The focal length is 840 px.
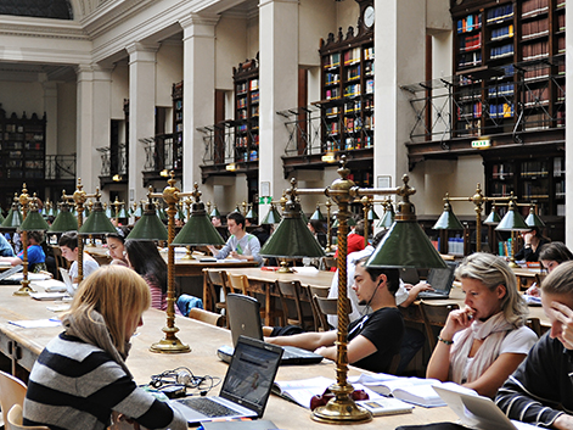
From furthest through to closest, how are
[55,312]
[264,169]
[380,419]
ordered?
[264,169], [55,312], [380,419]

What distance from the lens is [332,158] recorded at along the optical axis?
37.8ft

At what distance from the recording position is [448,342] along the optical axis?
336 cm

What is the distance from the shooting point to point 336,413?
8.27ft

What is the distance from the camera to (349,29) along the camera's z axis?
13498 millimetres

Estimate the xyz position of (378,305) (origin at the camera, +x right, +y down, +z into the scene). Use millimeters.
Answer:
(392, 383, 3640)

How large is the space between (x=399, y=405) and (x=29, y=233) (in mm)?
6951

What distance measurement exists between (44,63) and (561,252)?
19.0 m

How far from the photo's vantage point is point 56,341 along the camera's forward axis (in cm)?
255

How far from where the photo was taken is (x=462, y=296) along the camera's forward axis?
20.2 ft

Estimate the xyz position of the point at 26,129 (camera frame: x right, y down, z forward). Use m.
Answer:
(-7.68, -2.51, 24.28)

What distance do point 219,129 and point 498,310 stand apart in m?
13.3

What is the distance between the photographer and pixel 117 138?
73.5 ft

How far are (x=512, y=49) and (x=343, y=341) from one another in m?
8.90

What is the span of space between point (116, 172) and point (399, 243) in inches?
767

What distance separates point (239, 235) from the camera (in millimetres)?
10161

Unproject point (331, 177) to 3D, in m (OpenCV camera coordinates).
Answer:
(0.76, -0.65, 14.44)

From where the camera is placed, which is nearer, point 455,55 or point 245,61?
point 455,55

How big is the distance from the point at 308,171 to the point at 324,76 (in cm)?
162

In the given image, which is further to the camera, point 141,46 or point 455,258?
point 141,46

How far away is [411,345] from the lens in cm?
419

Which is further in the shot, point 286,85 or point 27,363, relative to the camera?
point 286,85

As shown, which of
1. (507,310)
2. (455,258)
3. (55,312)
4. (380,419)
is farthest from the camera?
(455,258)
